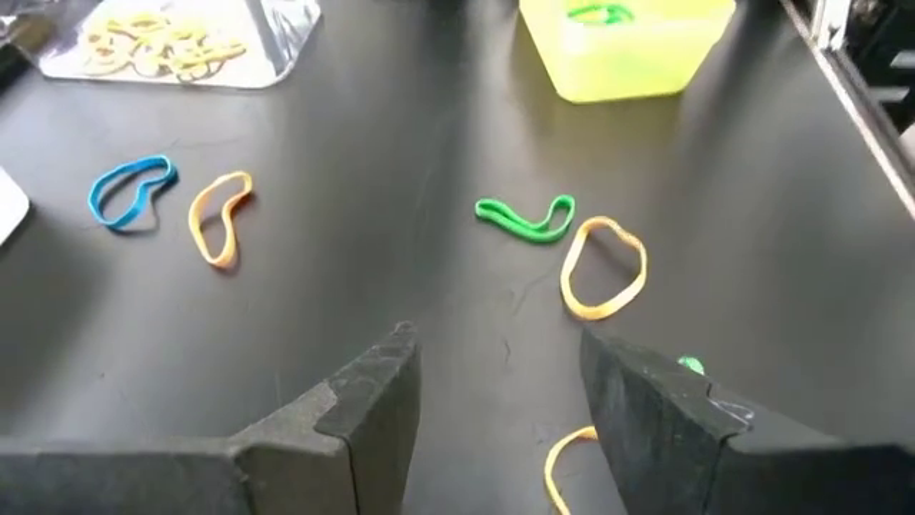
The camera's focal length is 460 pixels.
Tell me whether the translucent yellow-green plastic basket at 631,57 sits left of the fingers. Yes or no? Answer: No.
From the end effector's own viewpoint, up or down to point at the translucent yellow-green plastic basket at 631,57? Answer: up
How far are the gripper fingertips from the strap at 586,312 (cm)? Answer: 15.9
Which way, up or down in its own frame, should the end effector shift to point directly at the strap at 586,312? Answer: down
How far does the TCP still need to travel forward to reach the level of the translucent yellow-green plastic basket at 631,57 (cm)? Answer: 27.3
